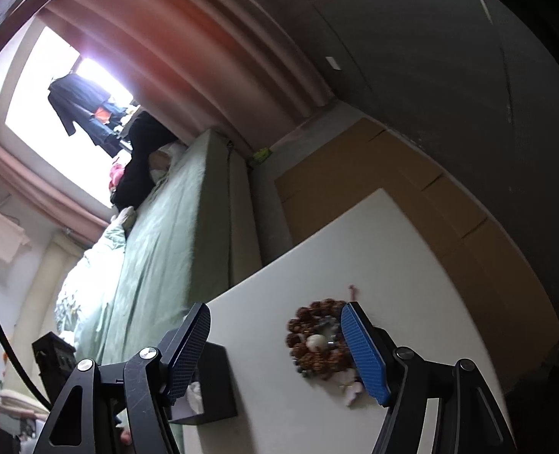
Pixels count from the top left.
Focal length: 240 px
I want the one farther from the camera, the box located at (210, 384) or pixel (398, 125).
=> That's pixel (398, 125).
Is pixel (187, 434) farther from the camera than pixel (218, 52)?
=> No.
does pixel (193, 162) sit closer to the lens than pixel (255, 406) does
=> No.
